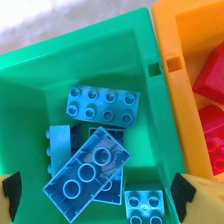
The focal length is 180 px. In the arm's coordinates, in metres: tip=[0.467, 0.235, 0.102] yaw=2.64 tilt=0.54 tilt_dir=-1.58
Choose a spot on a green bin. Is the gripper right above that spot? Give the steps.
Green bin: pixel (15, 79)
Spot straight below the gripper: (110, 164)
Error right in the picture ≈ -0.074 m
Error up in the picture ≈ 0.063 m
Picture right, in the arm's axes = (cos(yaw), sin(yaw)) = (cos(2.64), sin(2.64)) = (-0.877, 0.481)
Picture up, in the arm's axes = (-sin(yaw), cos(yaw)) = (-0.481, -0.877)
Move = error right × picture right + error up × picture up = -0.074 × (-0.877, 0.481) + 0.063 × (-0.481, -0.877) = (0.035, -0.091) m
New position = tip + move = (0.467, 0.235) + (0.035, -0.091) = (0.502, 0.144) m
Distance to move = √(0.035² + (-0.091)²) = 0.097 m
Lined up (within 0.02 m)? 0.097 ≥ 0.02, so no
